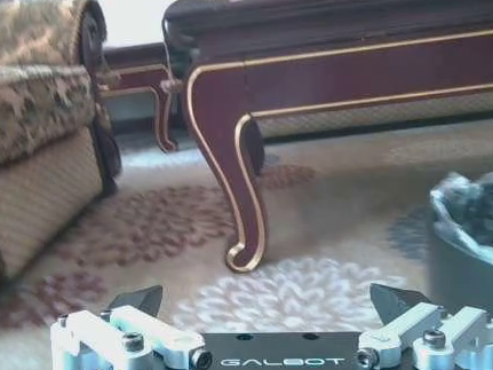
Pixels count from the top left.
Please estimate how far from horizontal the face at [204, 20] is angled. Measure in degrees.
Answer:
around 53 deg
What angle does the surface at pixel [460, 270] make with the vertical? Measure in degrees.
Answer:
around 1 deg
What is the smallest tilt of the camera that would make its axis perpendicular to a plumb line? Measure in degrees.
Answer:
around 17 deg
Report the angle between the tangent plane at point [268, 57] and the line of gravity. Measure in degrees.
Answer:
around 2 deg
